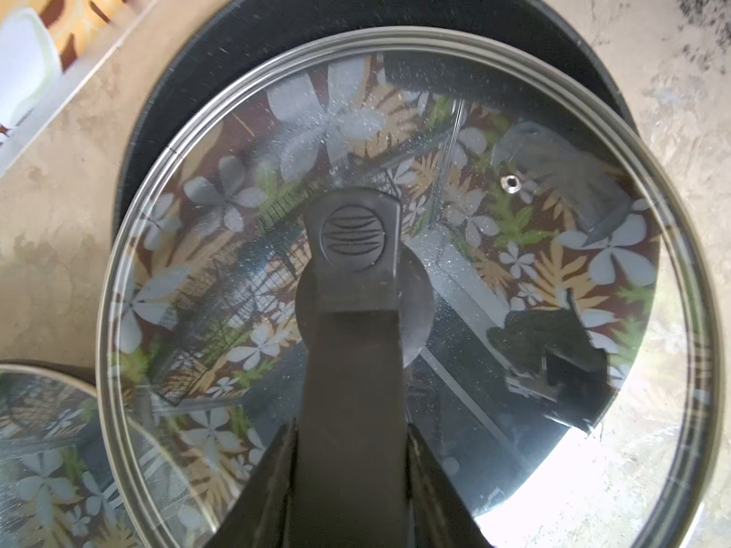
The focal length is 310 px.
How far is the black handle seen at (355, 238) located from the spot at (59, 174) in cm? 34
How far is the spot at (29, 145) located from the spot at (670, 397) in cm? 60
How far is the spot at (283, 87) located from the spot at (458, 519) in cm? 22
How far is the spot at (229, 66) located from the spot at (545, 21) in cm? 19
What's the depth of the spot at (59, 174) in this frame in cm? 27
